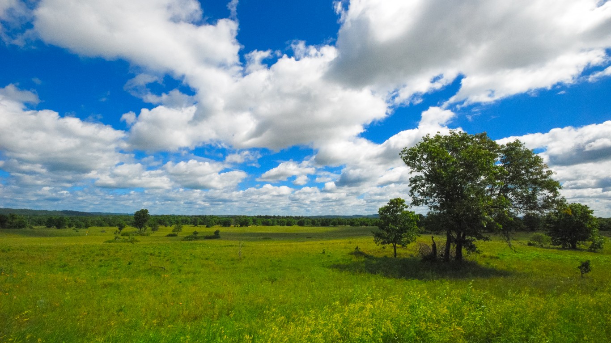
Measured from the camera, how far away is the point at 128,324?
9578mm

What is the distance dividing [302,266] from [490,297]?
16052 mm

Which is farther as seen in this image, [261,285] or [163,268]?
[163,268]

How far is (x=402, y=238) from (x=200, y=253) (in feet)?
93.1

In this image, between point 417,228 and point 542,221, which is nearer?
point 542,221

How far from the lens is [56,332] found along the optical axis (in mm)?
7934

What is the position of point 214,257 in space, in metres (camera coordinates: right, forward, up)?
(-11.47, 32.69, -10.88)

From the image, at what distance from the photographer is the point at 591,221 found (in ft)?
156

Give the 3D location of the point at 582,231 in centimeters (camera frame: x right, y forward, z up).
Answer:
(5051, 4738, -1094)

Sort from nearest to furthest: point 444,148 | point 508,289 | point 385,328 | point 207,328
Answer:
point 385,328
point 207,328
point 508,289
point 444,148

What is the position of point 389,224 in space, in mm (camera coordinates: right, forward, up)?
(10642, 32750, -6719)

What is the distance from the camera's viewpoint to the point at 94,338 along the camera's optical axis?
315 inches

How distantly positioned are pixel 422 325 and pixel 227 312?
8.06 meters

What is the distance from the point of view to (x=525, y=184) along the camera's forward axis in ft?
75.2

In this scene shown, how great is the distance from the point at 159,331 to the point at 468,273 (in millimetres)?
22102

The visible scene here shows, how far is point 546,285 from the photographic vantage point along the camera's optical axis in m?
16.1

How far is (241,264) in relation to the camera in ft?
87.5

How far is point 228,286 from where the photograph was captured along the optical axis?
1634cm

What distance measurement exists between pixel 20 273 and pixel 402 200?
37.1 metres

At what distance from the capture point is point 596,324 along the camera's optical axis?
857cm

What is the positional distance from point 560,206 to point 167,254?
4308 cm

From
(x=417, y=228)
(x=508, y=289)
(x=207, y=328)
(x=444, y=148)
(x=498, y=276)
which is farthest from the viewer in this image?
(x=417, y=228)
